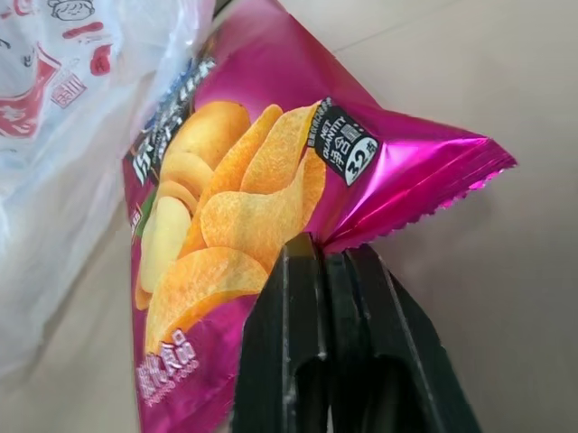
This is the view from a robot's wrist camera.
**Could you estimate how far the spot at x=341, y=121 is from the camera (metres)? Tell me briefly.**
The camera sees the spot at x=341, y=121 at a depth of 0.097 m.

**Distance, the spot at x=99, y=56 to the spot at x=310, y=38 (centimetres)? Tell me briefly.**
Between the spot at x=99, y=56 and the spot at x=310, y=38, the distance is 17.1 cm.

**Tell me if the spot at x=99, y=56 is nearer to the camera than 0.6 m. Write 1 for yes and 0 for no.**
1

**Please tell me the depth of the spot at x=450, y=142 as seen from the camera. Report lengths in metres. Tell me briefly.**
The range from the camera to the spot at x=450, y=142 is 0.071 m.

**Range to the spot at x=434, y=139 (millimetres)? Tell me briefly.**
The distance from the camera to the spot at x=434, y=139 is 73 mm.

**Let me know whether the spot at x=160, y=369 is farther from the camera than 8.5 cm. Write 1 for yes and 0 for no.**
1

